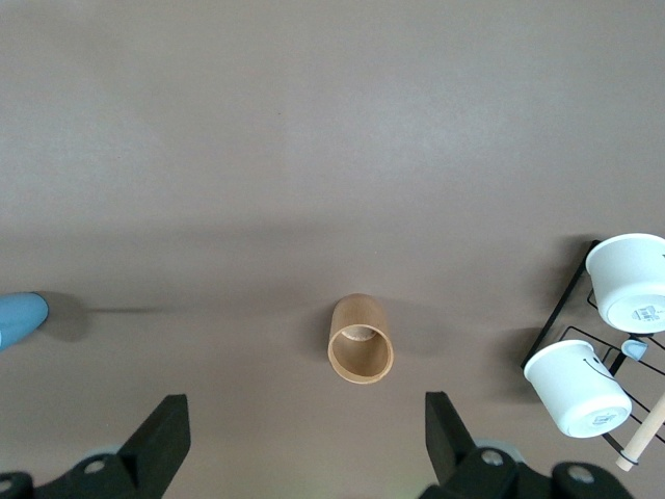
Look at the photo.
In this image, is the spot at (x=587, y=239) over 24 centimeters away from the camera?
Yes
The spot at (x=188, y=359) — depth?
64.5 centimeters
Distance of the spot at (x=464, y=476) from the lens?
9.7 centimeters
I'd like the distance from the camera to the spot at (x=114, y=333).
64.0 centimeters
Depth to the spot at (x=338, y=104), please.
56.0 centimeters
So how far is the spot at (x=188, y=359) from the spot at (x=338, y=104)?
45.6 centimeters
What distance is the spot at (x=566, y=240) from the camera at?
58.6 centimeters
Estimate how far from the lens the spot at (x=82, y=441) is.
68.2 centimeters
